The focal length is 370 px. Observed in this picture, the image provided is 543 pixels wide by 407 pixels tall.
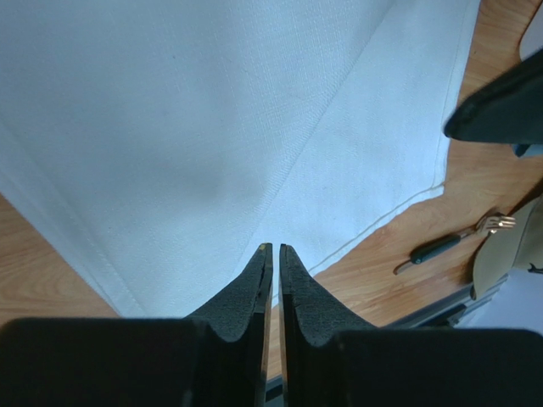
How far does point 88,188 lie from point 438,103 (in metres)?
0.218

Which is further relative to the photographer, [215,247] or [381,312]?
[381,312]

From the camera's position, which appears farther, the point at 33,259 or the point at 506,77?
the point at 33,259

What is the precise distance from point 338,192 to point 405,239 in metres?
0.145

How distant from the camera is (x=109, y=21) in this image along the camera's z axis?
11.1 cm

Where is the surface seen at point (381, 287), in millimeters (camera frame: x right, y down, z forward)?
(114, 87, 376)

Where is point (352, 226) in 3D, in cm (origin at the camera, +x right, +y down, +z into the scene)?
(5.9, 1.7, 26.6)

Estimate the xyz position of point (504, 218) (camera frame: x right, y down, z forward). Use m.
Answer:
(0.295, 0.019, 0.454)

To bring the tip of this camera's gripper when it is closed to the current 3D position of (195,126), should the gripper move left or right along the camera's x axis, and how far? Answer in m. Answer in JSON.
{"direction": "left", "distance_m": 0.032}

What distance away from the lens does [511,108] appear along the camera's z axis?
0.105 m

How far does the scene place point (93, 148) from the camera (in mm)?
129

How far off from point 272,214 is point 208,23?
0.349 feet

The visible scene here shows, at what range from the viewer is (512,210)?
50.9 centimetres

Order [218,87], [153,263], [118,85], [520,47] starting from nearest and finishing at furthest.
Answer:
[118,85] < [218,87] < [153,263] < [520,47]

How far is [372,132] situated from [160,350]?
208mm

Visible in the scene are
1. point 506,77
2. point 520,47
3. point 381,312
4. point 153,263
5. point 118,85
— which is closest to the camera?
point 506,77

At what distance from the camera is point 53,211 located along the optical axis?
134 millimetres

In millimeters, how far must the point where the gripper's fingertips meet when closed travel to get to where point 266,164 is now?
51

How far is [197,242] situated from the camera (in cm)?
18.3

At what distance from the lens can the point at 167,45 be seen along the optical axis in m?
0.124

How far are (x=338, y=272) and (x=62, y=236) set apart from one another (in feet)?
0.698

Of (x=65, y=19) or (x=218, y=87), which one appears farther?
(x=218, y=87)

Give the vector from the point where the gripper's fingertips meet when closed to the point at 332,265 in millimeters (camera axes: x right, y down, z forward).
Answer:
(46, 29, 136)

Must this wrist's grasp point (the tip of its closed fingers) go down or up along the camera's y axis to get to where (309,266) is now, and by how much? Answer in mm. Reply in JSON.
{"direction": "down", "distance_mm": 26}

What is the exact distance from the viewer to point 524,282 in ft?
2.239

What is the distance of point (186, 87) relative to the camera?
136mm

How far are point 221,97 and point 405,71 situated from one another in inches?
4.65
